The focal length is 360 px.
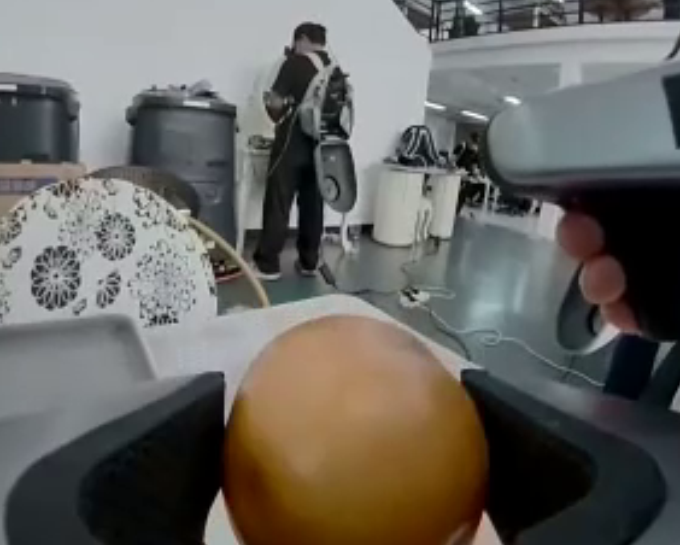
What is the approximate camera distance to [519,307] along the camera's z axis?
227.4 cm

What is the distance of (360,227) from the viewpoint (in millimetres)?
3642

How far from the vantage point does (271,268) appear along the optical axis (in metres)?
2.33

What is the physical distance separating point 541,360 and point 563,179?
187.2cm

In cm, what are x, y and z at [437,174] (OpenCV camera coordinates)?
(98.9, -96.3, 349.1)

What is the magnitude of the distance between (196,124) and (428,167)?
2.29 m

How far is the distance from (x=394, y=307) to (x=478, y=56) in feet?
15.20

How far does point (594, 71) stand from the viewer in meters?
3.67

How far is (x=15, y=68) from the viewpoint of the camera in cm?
146.2

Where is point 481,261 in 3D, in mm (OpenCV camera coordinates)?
(1292, -75, 3241)

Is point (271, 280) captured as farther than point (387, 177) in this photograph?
No

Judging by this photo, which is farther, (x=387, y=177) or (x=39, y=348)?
(x=387, y=177)

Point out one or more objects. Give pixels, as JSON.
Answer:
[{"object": "round brown food", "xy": [355, 435]}]

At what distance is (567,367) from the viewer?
1.58m

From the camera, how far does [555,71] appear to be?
13.994ft

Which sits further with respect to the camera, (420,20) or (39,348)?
(420,20)

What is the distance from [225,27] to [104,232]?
2260mm

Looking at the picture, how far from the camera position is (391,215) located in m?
3.33
